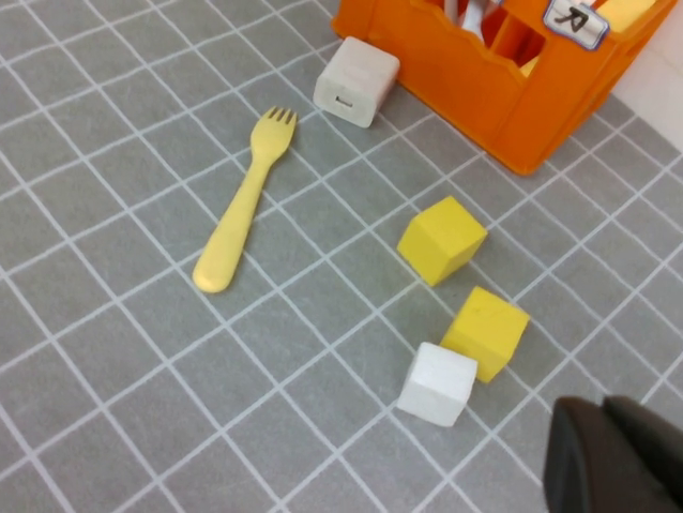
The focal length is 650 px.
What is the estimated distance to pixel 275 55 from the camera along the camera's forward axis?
0.502m

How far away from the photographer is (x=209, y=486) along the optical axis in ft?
1.084

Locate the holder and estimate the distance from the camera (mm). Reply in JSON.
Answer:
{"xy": [481, 86], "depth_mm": 460}

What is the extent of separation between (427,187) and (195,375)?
210 millimetres

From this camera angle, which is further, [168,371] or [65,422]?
[168,371]

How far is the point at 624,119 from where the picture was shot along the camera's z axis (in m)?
0.545

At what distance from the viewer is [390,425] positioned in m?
0.365

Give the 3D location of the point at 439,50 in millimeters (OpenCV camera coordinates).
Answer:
(70, -146, 469)

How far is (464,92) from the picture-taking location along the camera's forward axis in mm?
473

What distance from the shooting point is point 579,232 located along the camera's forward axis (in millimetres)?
470

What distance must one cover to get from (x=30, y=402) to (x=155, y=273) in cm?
9.6

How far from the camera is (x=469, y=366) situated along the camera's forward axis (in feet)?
1.153

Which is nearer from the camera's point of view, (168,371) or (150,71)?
(168,371)

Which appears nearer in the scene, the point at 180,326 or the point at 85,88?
the point at 180,326

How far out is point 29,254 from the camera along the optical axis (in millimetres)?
377

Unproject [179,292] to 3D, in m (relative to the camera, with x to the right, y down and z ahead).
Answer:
(-0.096, 0.022, 0.383)

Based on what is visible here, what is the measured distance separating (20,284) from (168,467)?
0.135 m

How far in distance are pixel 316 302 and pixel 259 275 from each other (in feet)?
0.127
